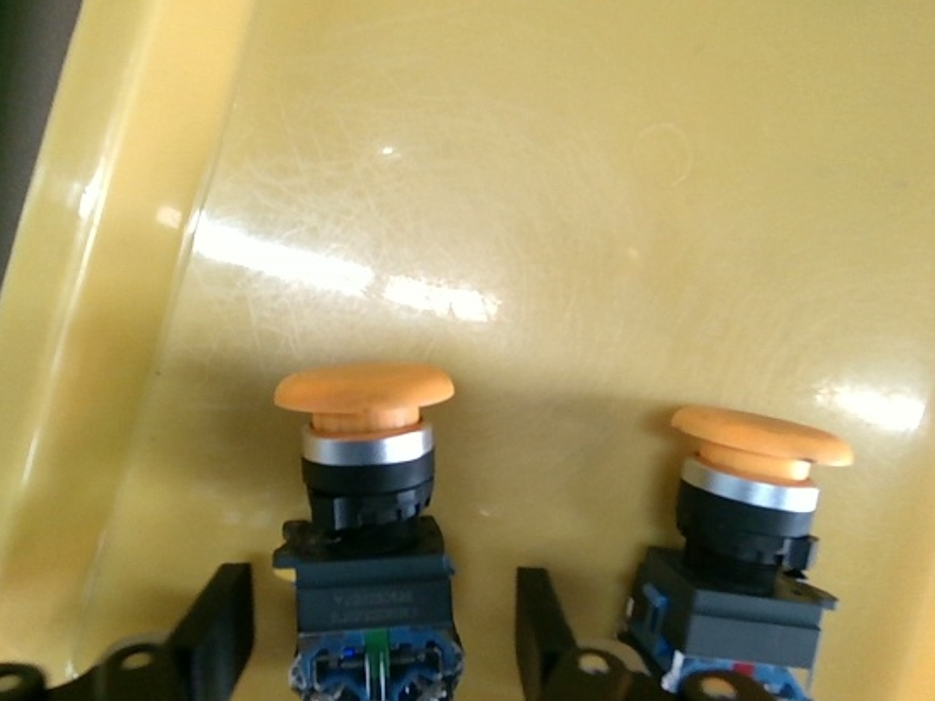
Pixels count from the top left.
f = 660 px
what's the side-to-side gap from the fingers to the yellow tray at (x=564, y=205)
(Unit: cm) -> right 4.5 cm
Measured only along the gripper's pointing direction, how far away from the fingertips is the yellow tray at (x=564, y=205)? (Unit: cm) -> about 1.4 cm
